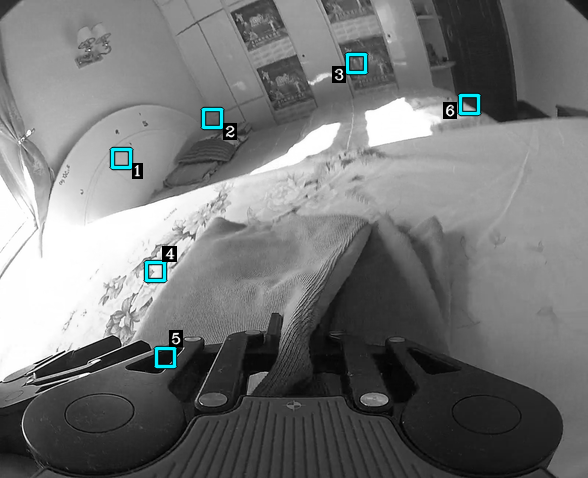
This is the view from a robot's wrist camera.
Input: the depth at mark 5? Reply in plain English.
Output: 8 centimeters, roughly.
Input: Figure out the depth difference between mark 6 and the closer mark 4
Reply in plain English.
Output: Mark 6 sits 172 centimeters further back.
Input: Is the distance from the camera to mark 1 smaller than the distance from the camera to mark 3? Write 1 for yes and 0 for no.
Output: 1
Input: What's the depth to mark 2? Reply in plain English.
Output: Somewhere near 238 centimeters.
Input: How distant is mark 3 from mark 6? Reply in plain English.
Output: I get 133 centimeters.
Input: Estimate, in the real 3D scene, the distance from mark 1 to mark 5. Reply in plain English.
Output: I'd say 174 centimeters.
